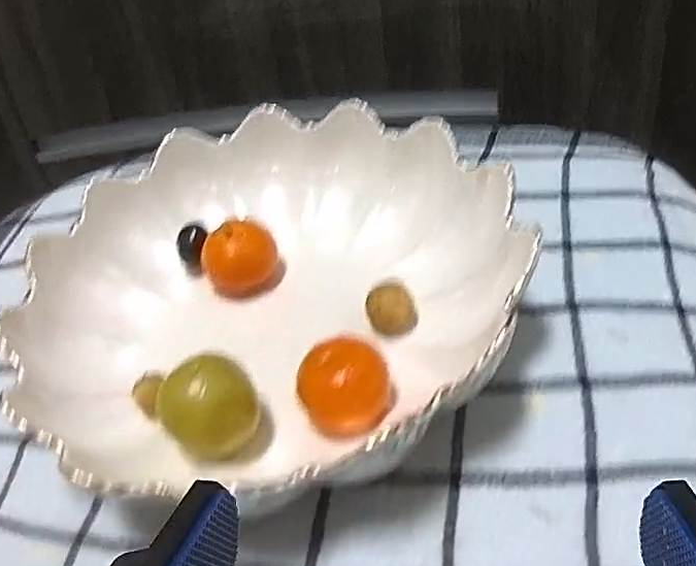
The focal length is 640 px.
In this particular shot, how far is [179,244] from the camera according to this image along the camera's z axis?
39.2 centimetres

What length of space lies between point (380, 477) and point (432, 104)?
481 mm

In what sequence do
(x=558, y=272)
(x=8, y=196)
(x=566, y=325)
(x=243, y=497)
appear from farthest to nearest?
1. (x=8, y=196)
2. (x=558, y=272)
3. (x=566, y=325)
4. (x=243, y=497)

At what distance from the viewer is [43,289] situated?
1.125 feet

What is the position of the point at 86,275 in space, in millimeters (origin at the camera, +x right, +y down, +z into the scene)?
(-163, -6, 371)

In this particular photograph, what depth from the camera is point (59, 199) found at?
20.23 inches

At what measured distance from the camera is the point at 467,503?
0.868ft

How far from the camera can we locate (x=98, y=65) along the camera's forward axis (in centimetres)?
67.4

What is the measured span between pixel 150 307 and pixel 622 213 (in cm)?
30.9

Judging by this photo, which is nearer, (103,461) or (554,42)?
(103,461)

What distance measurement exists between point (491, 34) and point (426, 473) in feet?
1.585

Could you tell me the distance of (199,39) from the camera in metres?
0.645

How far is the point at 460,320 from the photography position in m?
0.326

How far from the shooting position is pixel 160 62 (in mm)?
668

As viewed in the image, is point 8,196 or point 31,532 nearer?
point 31,532

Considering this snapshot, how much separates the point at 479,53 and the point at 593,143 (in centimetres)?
22.3

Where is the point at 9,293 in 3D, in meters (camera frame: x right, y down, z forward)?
(-0.254, 0.005, 0.429)

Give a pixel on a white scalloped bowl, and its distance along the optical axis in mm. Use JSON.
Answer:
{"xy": [92, 326], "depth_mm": 358}
